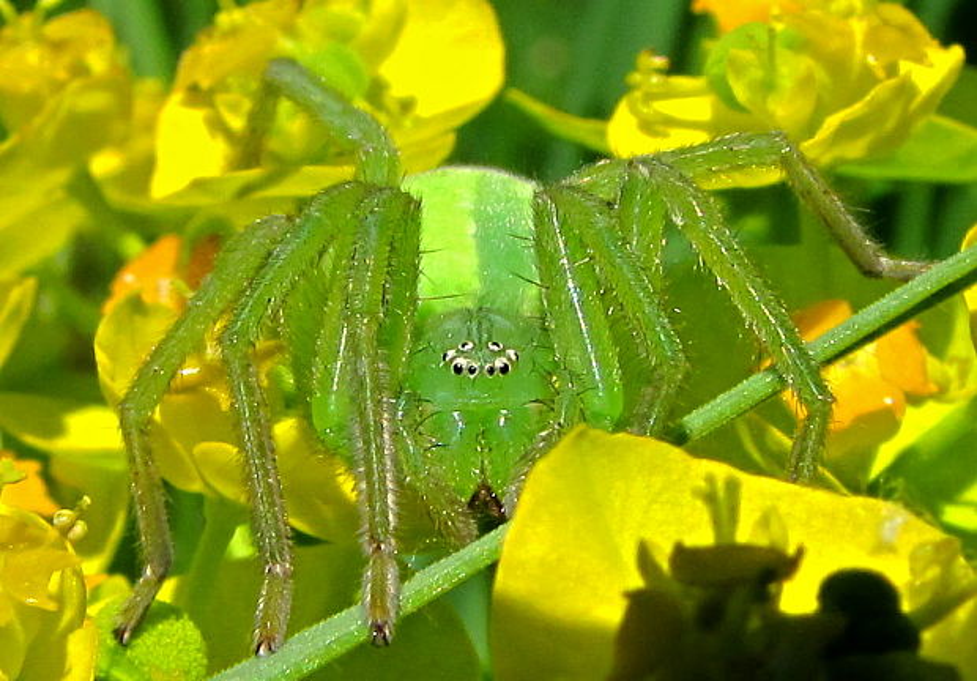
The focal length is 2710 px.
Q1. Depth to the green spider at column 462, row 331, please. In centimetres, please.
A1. 9.9 cm.

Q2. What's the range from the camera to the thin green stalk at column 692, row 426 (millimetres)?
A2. 85 mm.

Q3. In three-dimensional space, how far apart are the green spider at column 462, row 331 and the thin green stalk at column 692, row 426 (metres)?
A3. 0.016 m.

